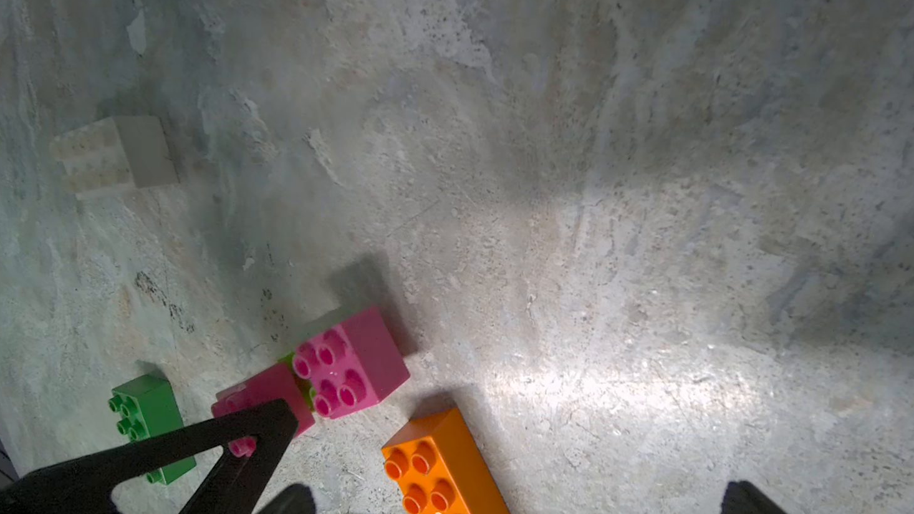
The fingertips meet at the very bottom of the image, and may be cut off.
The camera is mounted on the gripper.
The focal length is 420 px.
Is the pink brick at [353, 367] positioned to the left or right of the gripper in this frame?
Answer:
Left
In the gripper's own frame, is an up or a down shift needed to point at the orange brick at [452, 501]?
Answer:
Down
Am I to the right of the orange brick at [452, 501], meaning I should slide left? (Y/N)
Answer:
Y
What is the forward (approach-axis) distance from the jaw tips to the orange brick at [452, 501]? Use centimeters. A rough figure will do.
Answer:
Approximately 5 centimeters
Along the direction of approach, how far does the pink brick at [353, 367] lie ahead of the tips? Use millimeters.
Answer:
Approximately 63 millimeters
